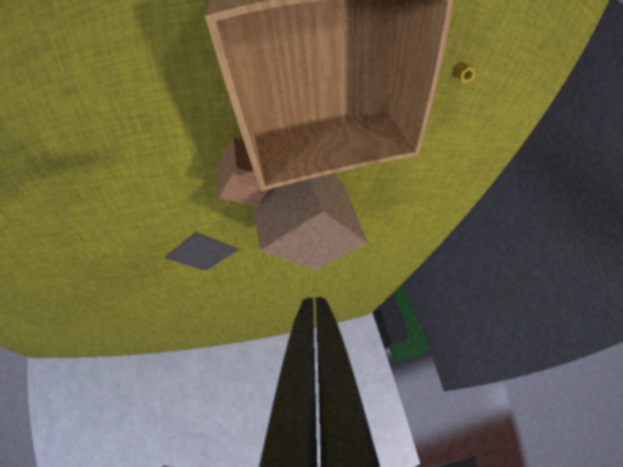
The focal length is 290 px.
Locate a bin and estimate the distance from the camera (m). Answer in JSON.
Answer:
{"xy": [329, 79], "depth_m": 0.192}

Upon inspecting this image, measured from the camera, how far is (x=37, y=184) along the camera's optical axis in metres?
0.177

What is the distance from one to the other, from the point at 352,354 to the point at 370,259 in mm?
499

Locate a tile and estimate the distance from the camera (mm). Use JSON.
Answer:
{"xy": [201, 252], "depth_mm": 347}

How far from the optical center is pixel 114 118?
0.546ft

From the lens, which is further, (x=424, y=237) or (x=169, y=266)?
(x=424, y=237)

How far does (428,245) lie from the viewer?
21.18 inches

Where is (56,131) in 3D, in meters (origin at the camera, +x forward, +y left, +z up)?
(0.151, 0.198, 0.079)

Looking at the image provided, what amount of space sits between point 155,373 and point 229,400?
0.255 meters

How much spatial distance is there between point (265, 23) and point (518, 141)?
1.178 ft

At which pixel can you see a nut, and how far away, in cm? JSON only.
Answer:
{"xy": [467, 73], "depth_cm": 20.5}

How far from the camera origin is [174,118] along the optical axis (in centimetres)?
18.6

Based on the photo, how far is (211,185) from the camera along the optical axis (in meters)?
0.258

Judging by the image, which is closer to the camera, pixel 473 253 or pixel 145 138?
pixel 145 138

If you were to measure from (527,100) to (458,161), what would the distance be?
0.123m

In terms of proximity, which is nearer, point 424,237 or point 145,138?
point 145,138

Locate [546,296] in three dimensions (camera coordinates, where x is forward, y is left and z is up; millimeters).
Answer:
(460, -503, -134)

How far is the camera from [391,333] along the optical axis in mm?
1682

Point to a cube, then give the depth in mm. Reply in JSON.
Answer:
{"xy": [237, 176], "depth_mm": 209}

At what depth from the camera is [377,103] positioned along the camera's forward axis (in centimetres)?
22.1

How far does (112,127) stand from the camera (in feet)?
0.561

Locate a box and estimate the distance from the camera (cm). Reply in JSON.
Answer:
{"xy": [308, 221], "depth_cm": 21.2}
